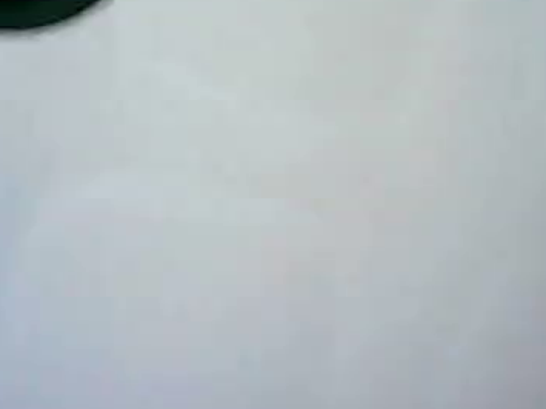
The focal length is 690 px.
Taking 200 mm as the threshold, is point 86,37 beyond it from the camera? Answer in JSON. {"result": true}
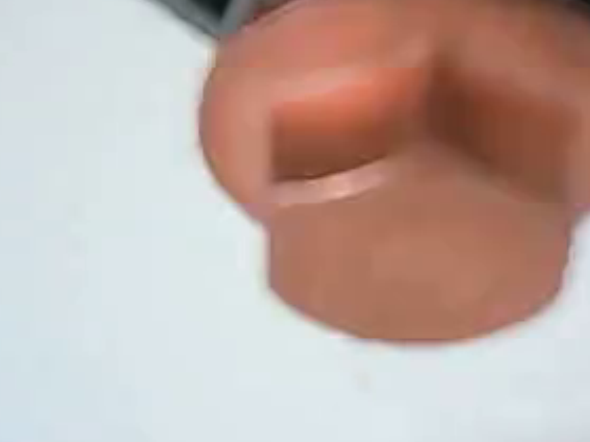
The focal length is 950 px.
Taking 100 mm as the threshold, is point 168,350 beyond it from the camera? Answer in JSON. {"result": true}
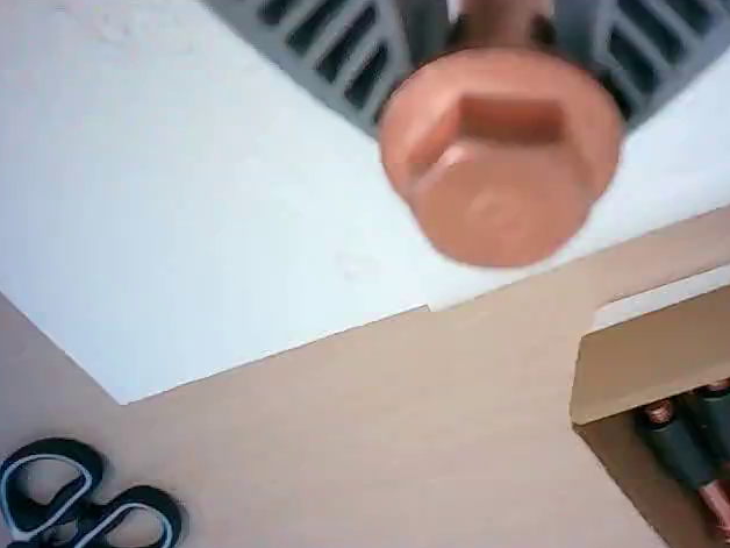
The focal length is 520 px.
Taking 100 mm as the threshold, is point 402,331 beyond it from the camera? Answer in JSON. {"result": true}
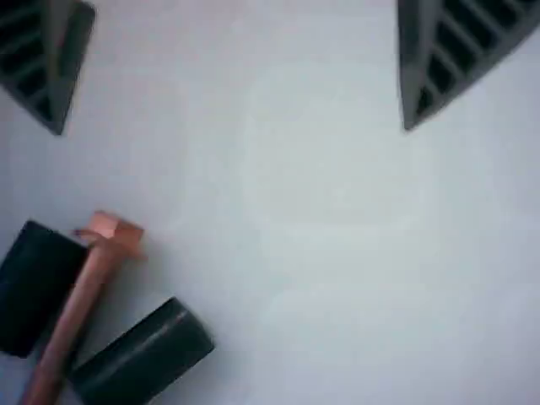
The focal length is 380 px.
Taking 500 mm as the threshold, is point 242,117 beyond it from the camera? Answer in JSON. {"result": false}
